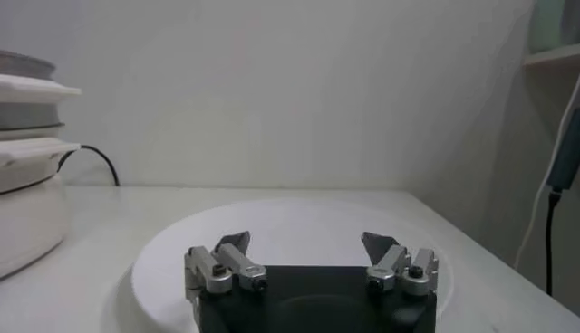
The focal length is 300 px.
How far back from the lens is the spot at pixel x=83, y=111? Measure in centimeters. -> 62.3
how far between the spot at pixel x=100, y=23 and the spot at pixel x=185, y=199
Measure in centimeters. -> 39.1
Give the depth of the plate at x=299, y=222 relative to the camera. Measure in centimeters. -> 44.4
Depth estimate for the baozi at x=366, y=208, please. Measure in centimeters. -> Not in this picture.
